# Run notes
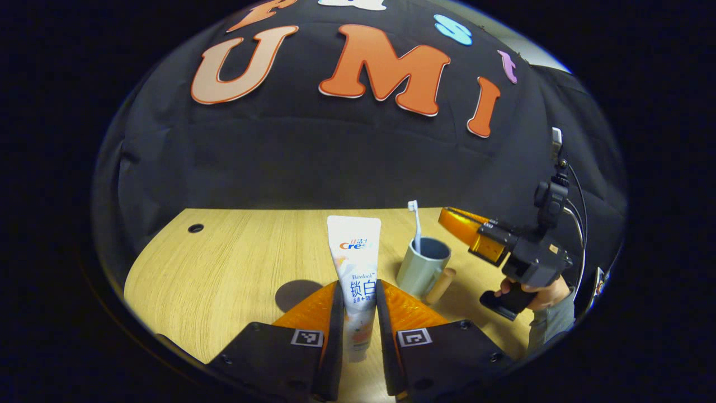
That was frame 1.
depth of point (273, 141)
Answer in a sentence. From the lens, point (273, 141) is about 42.9 cm away.
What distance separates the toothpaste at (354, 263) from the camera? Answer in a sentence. From the lens, the toothpaste at (354, 263) is about 12.3 cm away.
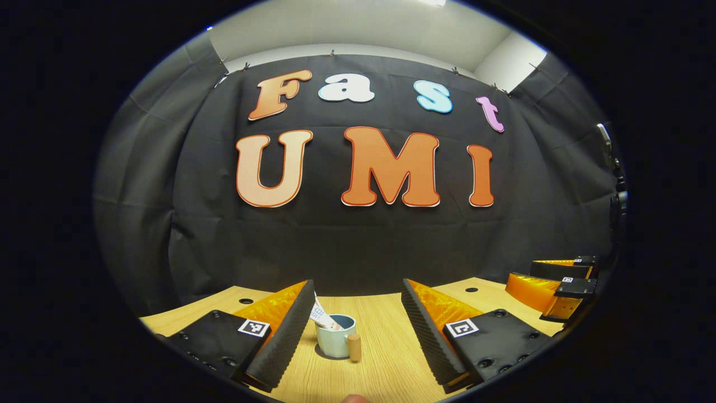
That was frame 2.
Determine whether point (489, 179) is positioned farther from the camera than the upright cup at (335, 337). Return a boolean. true
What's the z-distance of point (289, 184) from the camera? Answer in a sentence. Point (289, 184) lies at roughly 57.5 cm from the camera.
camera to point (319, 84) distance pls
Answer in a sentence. The distance between the camera and point (319, 84) comes out to 63.4 cm.
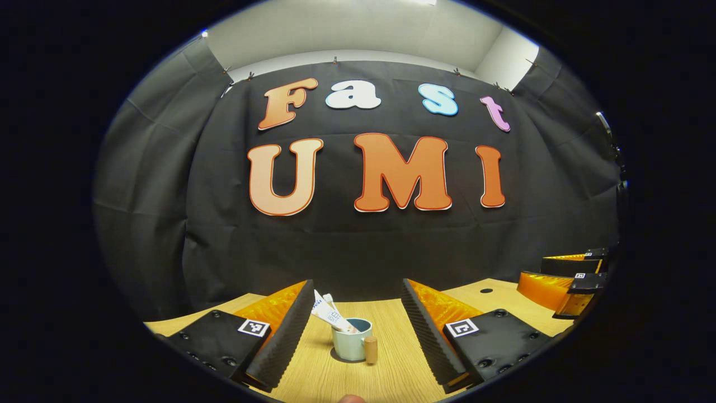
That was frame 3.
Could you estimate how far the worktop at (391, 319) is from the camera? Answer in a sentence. Along the camera's viewing axis, the worktop at (391, 319) is 46.0 cm out.
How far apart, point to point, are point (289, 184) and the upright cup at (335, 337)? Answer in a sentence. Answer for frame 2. The distance of point (289, 184) from the upright cup at (335, 337) is about 52.4 cm.
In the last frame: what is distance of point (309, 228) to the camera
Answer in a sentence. The camera is separated from point (309, 228) by 59.4 cm.
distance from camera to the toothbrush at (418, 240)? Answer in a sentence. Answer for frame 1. In camera coordinates, the toothbrush at (418, 240) has a depth of 32.7 cm.
